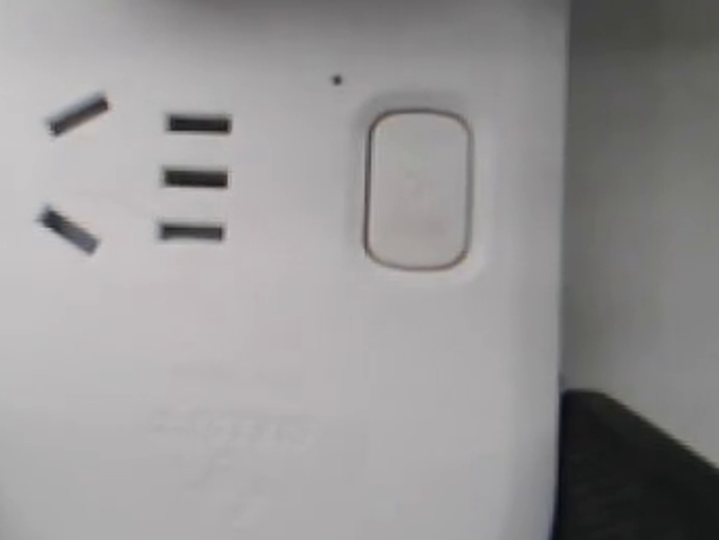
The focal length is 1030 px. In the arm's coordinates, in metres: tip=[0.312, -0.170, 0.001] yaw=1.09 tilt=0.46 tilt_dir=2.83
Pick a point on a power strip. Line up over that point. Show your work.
Power strip: at (245, 393)
Where the gripper would land: (243, 513)
Offset right in the picture ≈ 0.001 m
Offset up in the picture ≈ 0.014 m
Picture right, in the arm's axes = (cos(yaw), sin(yaw)) = (cos(1.09), sin(1.09)) = (0.462, 0.887)
Picture up, in the arm's axes = (-sin(yaw), cos(yaw)) = (-0.887, 0.462)
Move = offset right × picture right + offset up × picture up = 0.001 × (0.462, 0.887) + 0.014 × (-0.887, 0.462) = (-0.012, 0.007) m
New position = tip + move = (0.312, -0.170) + (-0.012, 0.007) = (0.300, -0.163) m
Length of the move = √((-0.012)² + 0.007²) = 0.014 m
Lined up before the move (within 0.02 m)? 0.014 < 0.02, so yes
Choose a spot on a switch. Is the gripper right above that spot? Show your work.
Switch: at (418, 171)
Where the gripper would land: (243, 513)
Offset right in the picture ≈ 0.019 m
Offset up in the picture ≈ 0.038 m
Picture right, in the arm's axes = (cos(yaw), sin(yaw)) = (cos(1.09), sin(1.09)) = (0.462, 0.887)
Picture up, in the arm's axes = (-sin(yaw), cos(yaw)) = (-0.887, 0.462)
Move = offset right × picture right + offset up × picture up = 0.019 × (0.462, 0.887) + 0.038 × (-0.887, 0.462) = (-0.025, 0.034) m
New position = tip + move = (0.312, -0.170) + (-0.025, 0.034) = (0.287, -0.136) m
Length of the move = √((-0.025)² + 0.034²) = 0.042 m
Lined up (within 0.02 m)? 0.042 ≥ 0.02, so no
